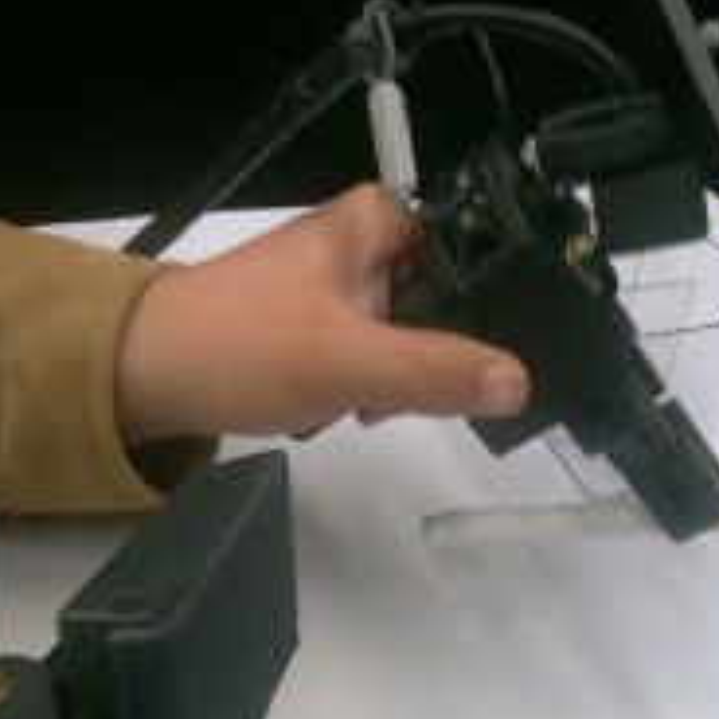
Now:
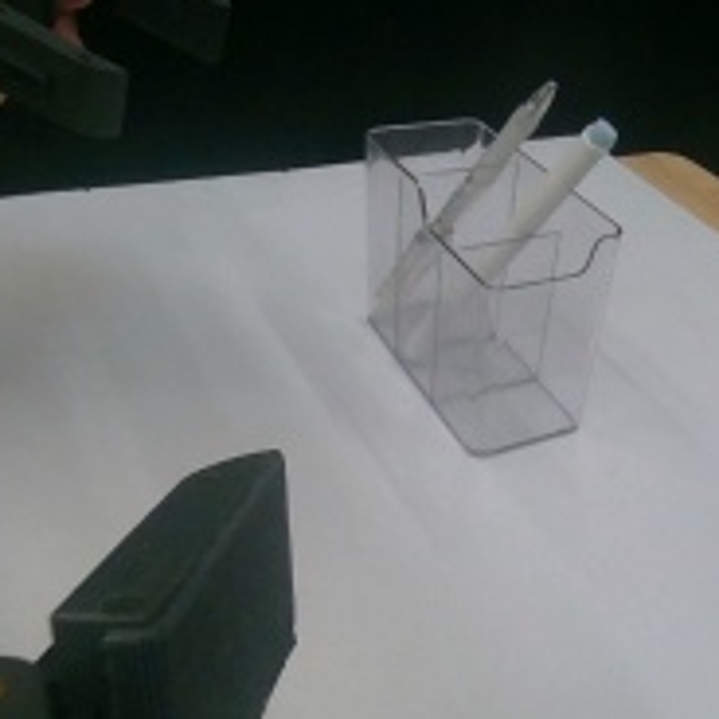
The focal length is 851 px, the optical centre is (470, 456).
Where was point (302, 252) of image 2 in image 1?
hidden
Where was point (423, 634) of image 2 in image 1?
[546, 684]
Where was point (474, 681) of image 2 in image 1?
out of view
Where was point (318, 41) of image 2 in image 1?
[421, 71]
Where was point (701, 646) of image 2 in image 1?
out of view
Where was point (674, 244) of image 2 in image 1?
out of view
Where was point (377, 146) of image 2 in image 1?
hidden
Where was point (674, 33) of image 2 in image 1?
out of view
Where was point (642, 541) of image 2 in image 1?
out of view
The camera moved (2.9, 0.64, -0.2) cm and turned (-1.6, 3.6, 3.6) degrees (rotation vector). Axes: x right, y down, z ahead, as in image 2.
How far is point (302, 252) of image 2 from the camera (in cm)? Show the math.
Match in image 1: hidden, so can't triangulate
Depth by eye: about 50.2 cm
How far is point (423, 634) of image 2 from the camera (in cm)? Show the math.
Match in image 1: (546, 684)
Lens distortion: small
Corrected for the turn = (546, 684) rotated by (1.6, -3.6, -3.6) degrees = (505, 654)
Disparity in x = 505 - 423 = 82 px
Pixels from centre = 505 - 470 = 35 px
Depth = (focal length * move right - pixels from centre * move ahead) / disparity = (851 * 2.9 - 35 * (-0.2)) / 82 = (2467.9 - (-7)) / 82 = 2474.9 / 82 = 30.2 cm
